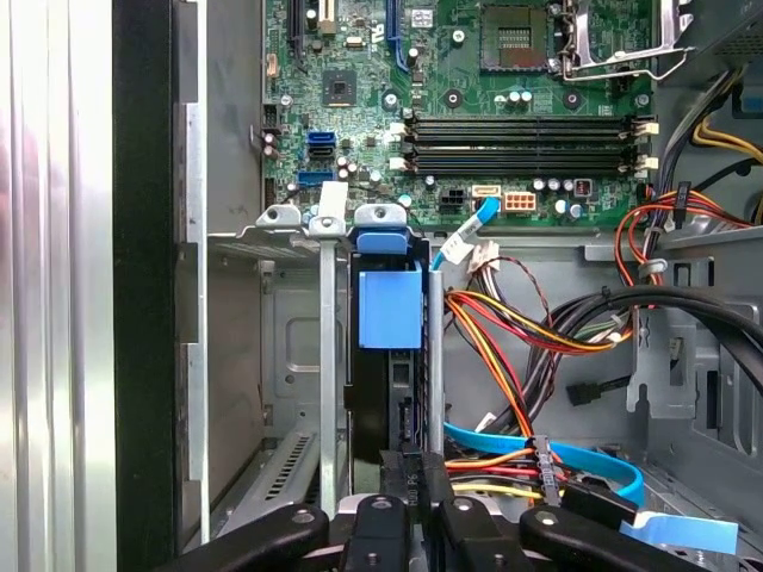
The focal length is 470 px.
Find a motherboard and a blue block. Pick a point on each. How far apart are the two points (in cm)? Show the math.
Motherboard: pixel (438, 106), depth ≈ 29.9 cm
Blue block: pixel (390, 310), depth ≈ 16.0 cm
Gap in the image plane ≈ 12.9 cm
Depth gap = 29.9 − 16.0 = 13.9 cm
Distance = √(gap in the image plane² + depth gap²) = √(12.9² + 13.9²) = 19.0 cm
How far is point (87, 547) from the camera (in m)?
0.326
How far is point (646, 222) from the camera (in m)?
0.297
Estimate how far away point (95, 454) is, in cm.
32.5
